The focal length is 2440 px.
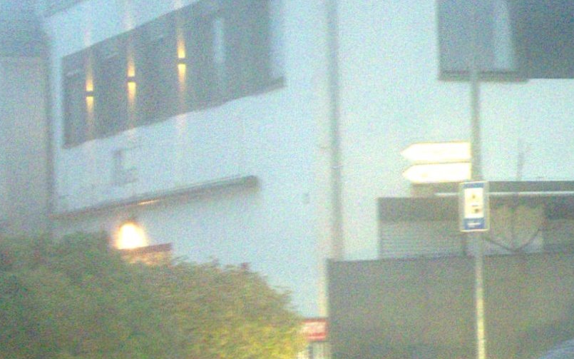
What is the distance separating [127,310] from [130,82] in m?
33.7

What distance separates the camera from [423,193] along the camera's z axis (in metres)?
34.7

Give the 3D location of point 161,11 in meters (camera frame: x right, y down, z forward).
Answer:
(-2.16, -2.87, 42.51)

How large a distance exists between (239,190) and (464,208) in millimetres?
7234

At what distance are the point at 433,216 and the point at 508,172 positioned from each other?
1.25m

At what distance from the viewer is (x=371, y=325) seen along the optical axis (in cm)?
3379

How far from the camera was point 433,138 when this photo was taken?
32.1m

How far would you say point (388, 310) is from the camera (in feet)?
110

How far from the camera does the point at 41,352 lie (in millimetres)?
11421

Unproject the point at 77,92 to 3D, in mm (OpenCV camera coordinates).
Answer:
(-4066, -1669, 47841)

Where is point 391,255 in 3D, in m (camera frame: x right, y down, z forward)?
(1.47, 1.07, 34.44)

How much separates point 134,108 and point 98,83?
259cm

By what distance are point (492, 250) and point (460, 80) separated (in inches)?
162

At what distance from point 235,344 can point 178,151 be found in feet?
77.6

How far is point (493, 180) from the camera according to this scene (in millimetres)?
31599

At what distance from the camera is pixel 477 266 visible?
105ft

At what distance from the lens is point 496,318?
104ft

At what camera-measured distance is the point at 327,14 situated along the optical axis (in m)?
34.5
